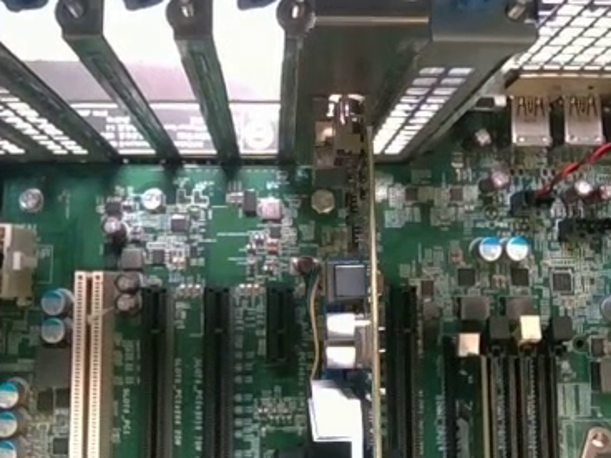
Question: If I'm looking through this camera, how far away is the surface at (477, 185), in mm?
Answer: Its depth is about 231 mm.

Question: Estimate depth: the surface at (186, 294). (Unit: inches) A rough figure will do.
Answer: I'd say 9 in.

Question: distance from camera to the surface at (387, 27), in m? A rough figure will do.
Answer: 0.12 m or so.

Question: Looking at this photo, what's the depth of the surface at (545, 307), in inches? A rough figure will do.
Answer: It's roughly 9 in from the lens.

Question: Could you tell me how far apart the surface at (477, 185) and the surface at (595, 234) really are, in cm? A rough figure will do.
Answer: It's about 4 cm.

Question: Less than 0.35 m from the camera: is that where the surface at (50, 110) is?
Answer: Yes.

